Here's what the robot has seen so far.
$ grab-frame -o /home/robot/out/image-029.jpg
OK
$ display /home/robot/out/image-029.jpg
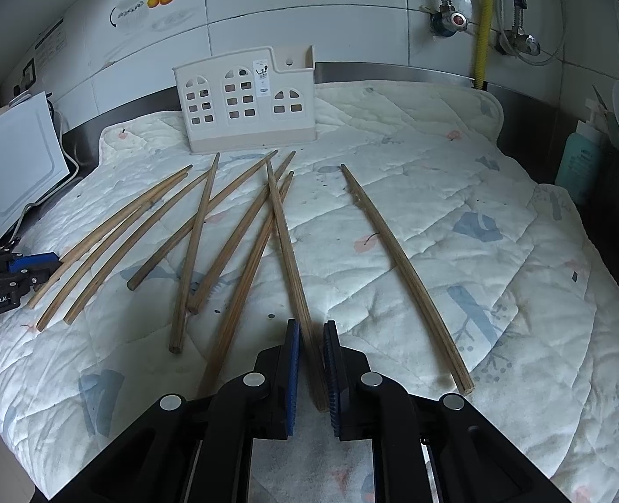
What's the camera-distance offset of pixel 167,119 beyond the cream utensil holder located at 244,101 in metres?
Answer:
0.097 meters.
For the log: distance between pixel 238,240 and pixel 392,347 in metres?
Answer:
0.124 meters.
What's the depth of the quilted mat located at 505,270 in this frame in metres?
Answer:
0.148 meters.
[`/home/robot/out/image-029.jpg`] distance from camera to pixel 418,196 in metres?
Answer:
0.223 meters.
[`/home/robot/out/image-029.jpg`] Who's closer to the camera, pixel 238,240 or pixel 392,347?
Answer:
Pixel 392,347.
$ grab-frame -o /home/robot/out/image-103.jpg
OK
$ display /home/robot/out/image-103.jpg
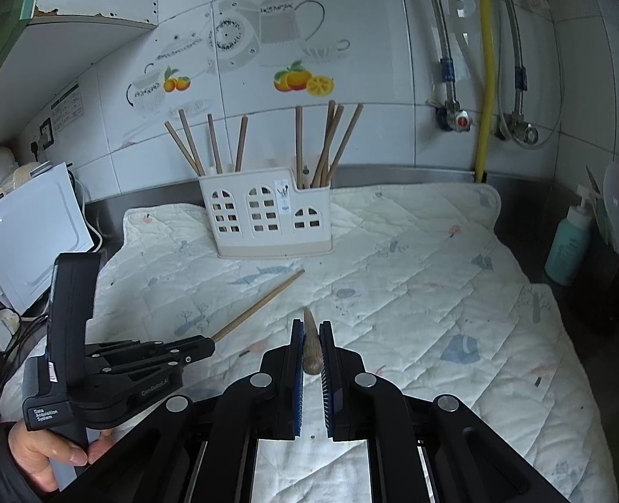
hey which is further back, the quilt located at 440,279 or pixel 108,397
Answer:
The quilt located at 440,279.
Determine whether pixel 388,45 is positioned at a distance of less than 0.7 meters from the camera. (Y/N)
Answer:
Y.
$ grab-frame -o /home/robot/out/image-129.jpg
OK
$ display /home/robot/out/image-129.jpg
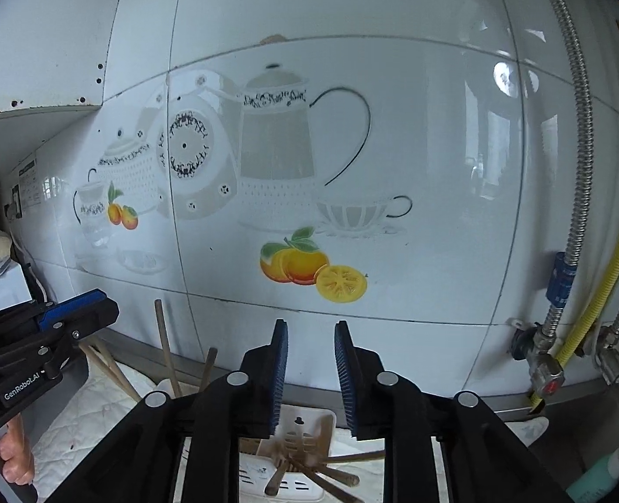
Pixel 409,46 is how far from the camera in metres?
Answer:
0.159 meters.
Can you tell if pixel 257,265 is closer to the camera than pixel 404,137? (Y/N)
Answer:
N.
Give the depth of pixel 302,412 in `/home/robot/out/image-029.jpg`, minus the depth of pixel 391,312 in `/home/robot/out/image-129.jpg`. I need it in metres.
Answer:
-0.142 meters.
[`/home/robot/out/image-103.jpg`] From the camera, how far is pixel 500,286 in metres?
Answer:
0.299 meters.
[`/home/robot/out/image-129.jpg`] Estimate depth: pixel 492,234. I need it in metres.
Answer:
0.193 meters.
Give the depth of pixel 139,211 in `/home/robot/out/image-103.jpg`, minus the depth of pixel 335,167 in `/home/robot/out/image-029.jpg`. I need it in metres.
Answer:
0.237 meters.
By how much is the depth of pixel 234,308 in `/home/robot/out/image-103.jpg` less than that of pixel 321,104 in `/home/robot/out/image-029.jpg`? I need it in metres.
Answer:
0.049 meters.
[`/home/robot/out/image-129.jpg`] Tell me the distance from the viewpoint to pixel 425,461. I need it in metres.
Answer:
0.044 meters.
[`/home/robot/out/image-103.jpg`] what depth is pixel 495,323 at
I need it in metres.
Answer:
0.248 meters.
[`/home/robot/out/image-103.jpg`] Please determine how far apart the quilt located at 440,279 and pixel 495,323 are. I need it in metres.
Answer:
0.105 meters.
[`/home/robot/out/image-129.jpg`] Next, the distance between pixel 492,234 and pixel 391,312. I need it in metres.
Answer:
0.118 meters.
